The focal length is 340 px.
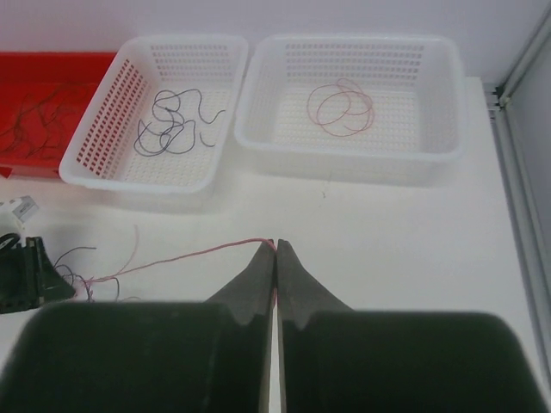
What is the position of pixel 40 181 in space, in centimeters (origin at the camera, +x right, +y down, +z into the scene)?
(-47.7, -6.0, 67.1)

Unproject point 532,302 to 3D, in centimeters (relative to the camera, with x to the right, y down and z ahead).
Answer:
(37.4, 13.4, 48.6)

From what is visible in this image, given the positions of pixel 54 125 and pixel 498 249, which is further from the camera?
pixel 54 125

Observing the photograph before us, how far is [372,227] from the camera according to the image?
54.3 cm

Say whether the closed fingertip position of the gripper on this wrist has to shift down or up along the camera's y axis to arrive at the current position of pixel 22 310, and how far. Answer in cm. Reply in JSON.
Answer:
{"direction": "down", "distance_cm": 11.8}

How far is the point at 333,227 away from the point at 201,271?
0.23 meters

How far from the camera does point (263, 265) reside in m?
0.11

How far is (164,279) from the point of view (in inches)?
21.41

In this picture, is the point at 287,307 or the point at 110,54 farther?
the point at 110,54

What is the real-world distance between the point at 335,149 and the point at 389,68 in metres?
0.27

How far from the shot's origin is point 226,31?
643 millimetres

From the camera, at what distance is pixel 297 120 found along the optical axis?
65.5 centimetres

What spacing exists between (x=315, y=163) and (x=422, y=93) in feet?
0.90

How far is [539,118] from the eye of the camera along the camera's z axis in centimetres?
57.7

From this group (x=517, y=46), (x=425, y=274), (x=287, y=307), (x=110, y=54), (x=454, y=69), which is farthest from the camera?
(x=110, y=54)

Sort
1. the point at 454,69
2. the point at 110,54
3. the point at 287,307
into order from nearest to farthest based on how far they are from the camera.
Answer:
the point at 287,307 < the point at 454,69 < the point at 110,54

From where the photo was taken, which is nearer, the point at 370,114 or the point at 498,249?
the point at 498,249

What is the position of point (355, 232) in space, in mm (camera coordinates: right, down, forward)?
(128, 35, 542)

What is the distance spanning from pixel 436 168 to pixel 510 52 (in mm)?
268

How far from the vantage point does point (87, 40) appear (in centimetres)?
70.4

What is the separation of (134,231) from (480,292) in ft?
1.84

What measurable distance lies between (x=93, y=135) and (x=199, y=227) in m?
0.25

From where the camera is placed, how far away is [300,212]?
1.870 feet

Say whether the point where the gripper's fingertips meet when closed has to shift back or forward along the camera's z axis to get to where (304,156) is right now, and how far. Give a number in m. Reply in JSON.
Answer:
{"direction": "forward", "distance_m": 0.370}

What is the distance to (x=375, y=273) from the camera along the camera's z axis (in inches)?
20.02

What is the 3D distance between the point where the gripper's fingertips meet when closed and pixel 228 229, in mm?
430

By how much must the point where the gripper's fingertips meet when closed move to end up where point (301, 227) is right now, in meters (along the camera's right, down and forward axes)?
(0.043, 0.010, 0.408)
